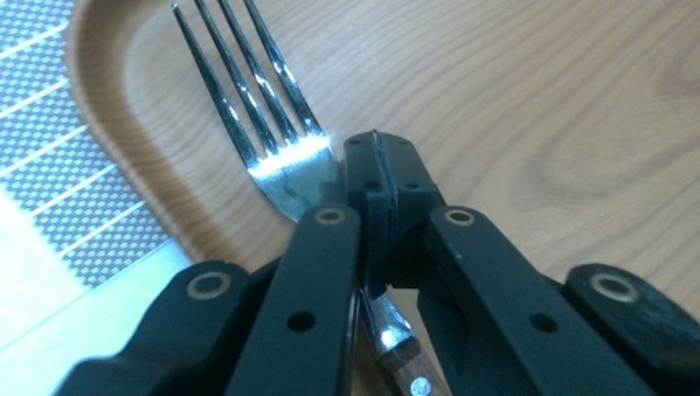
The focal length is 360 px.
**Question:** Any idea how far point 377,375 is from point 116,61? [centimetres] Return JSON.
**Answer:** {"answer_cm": 11.0}

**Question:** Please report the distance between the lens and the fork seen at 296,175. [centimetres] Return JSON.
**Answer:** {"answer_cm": 10.4}

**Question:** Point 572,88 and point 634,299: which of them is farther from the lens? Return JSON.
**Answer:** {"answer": "point 572,88"}

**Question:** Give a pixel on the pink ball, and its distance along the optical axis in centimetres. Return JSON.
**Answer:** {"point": null, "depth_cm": null}

